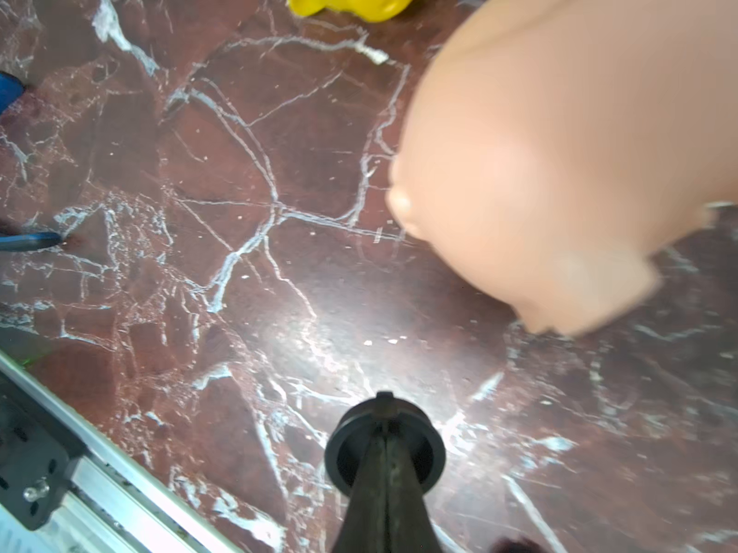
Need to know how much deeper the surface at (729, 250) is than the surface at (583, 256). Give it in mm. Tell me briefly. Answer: Something like 66 mm.
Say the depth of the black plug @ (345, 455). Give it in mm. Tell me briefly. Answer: Depth: 93 mm.
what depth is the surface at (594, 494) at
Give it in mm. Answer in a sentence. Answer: The camera is 162 mm from the surface at (594, 494).
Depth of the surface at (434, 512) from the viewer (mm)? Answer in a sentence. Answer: The surface at (434, 512) sits about 183 mm away.
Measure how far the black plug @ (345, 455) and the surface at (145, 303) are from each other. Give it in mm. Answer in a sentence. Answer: That's roughly 204 mm.
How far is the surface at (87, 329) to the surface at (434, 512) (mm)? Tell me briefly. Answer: About 270 mm.
